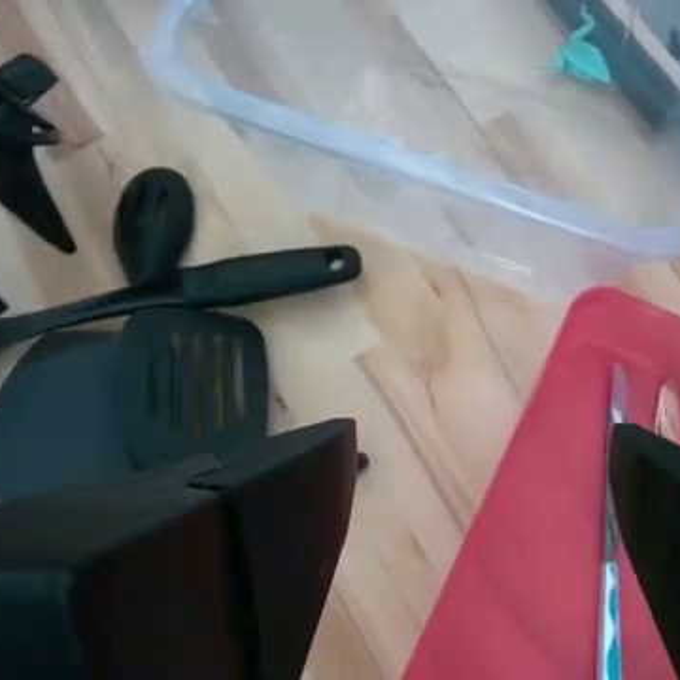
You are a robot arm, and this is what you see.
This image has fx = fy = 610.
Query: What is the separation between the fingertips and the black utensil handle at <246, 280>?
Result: 28.8 cm.
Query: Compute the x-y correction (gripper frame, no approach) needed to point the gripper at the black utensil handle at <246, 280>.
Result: Left by 11.8 cm, down by 3.7 cm.
